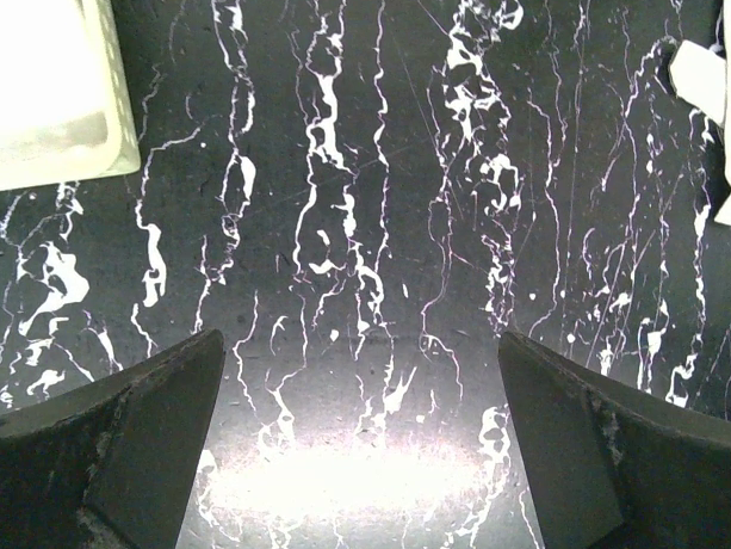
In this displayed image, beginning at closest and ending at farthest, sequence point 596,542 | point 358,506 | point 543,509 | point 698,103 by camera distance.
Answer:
point 596,542 < point 543,509 < point 358,506 < point 698,103

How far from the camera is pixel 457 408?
34.9 centimetres

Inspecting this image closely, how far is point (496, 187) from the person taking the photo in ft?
1.144

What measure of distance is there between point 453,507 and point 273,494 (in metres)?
0.137

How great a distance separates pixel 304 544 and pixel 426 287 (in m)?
0.204

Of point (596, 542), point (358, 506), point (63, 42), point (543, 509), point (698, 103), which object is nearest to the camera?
point (596, 542)

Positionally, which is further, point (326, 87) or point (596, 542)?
point (326, 87)

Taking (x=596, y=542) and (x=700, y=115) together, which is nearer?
(x=596, y=542)

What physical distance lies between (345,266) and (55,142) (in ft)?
0.612

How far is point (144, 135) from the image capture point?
294 mm

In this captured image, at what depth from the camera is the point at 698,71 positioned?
376 mm

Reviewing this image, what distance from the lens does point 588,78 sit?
36.2cm

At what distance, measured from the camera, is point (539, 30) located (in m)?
0.351

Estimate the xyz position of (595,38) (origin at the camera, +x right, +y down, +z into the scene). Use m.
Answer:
(0.178, -0.182, 0.362)

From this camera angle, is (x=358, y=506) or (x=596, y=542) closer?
(x=596, y=542)

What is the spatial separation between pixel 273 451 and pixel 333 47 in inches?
11.01

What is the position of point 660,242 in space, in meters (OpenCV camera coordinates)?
(0.243, -0.026, 0.383)

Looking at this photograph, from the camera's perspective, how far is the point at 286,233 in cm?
31.6

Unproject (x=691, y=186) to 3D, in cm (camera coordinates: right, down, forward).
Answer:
(27.1, -7.3, 38.8)

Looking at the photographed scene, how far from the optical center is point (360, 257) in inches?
12.92

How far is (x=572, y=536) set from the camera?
96 millimetres

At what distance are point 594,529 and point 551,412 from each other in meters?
0.026

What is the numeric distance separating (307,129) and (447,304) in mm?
158
